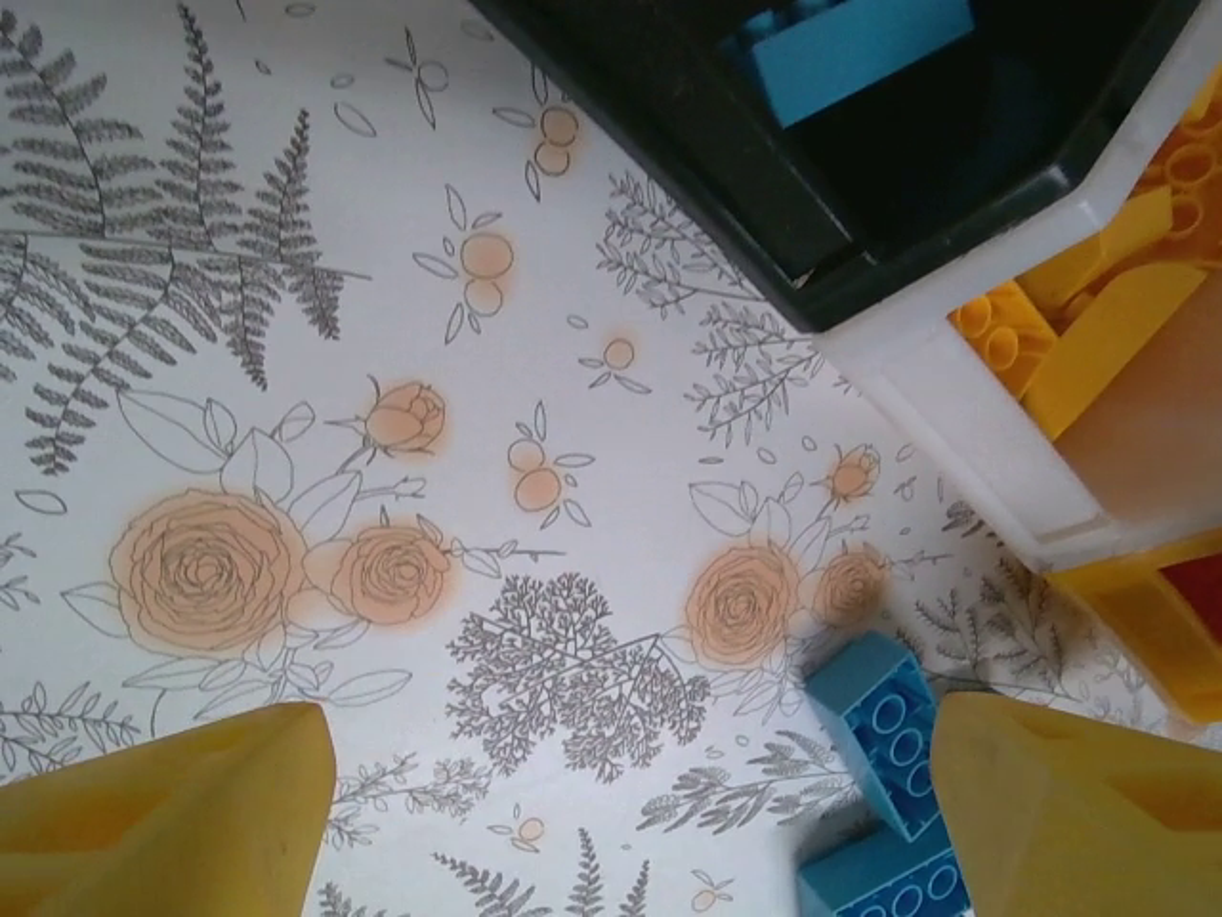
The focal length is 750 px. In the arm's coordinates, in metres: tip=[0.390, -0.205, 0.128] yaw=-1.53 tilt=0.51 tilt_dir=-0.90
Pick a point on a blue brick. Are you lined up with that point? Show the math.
Blue brick: at (860, 46)
Spot straight below the gripper: (455, 533)
Gap right in the image ≈ 0.092 m
Gap up in the image ≈ 0.115 m
Image right, in the arm's axes = (cos(yaw), sin(yaw)) = (cos(-1.53), sin(-1.53)) = (0.041, -0.999)
Image up, in the arm's axes = (-sin(yaw), cos(yaw)) = (0.999, 0.041)
Move = gap right * image right + gap up * image up = 0.092 * (0.041, -0.999) + 0.115 * (0.999, 0.041) = (0.119, -0.087) m
Goal = tip + move = (0.390, -0.205) + (0.119, -0.087) = (0.509, -0.292) m
Distance to move = sqrt(0.119^2 + (-0.087)^2) = 0.147 m
Lined up (within 0.02 m)? 0.147 >= 0.02, so no
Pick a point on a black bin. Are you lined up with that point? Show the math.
Black bin: at (955, 172)
Spot straight below the gripper: (455, 533)
Gap right in the image ≈ 0.104 m
Gap up in the image ≈ 0.084 m
Image right, in the arm's axes = (cos(yaw), sin(yaw)) = (cos(-1.53), sin(-1.53)) = (0.041, -0.999)
Image up, in the arm's axes = (-sin(yaw), cos(yaw)) = (0.999, 0.041)
Move = gap right * image right + gap up * image up = 0.104 * (0.041, -0.999) + 0.084 * (0.999, 0.041) = (0.088, -0.100) m
Goal = tip + move = (0.390, -0.205) + (0.088, -0.100) = (0.478, -0.305) m
Distance to move = sqrt(0.088^2 + (-0.100)^2) = 0.133 m
Lined up (within 0.02 m)? 0.133 >= 0.02, so no
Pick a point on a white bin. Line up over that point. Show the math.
White bin: at (993, 430)
Spot straight below the gripper: (455, 533)
Gap right in the image ≈ 0.135 m
Gap up in the image ≈ 0.023 m
Image right, in the arm's axes = (cos(yaw), sin(yaw)) = (cos(-1.53), sin(-1.53)) = (0.041, -0.999)
Image up, in the arm's axes = (-sin(yaw), cos(yaw)) = (0.999, 0.041)
Move = gap right * image right + gap up * image up = 0.135 * (0.041, -0.999) + 0.023 * (0.999, 0.041) = (0.029, -0.134) m
Goal = tip + move = (0.390, -0.205) + (0.029, -0.134) = (0.419, -0.339) m
Distance to move = sqrt(0.029^2 + (-0.134)^2) = 0.137 m
Lined up before moving (within 0.02 m)? 0.137 >= 0.02, so no
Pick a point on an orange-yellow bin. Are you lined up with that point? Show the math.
Orange-yellow bin: at (1146, 619)
Spot straight below the gripper: (455, 533)
Gap right in the image ≈ 0.214 m
Gap up in the image ≈ -0.046 m
Image right, in the arm's axes = (cos(yaw), sin(yaw)) = (cos(-1.53), sin(-1.53)) = (0.041, -0.999)
Image up, in the arm's axes = (-sin(yaw), cos(yaw)) = (0.999, 0.041)
Move = gap right * image right + gap up * image up = 0.214 * (0.041, -0.999) + (-0.046) * (0.999, 0.041) = (-0.037, -0.216) m
Goal = tip + move = (0.390, -0.205) + (-0.037, -0.216) = (0.353, -0.421) m
Distance to move = sqrt((-0.037)^2 + (-0.216)^2) = 0.219 m
Lined up (within 0.02 m)? 0.219 >= 0.02, so no
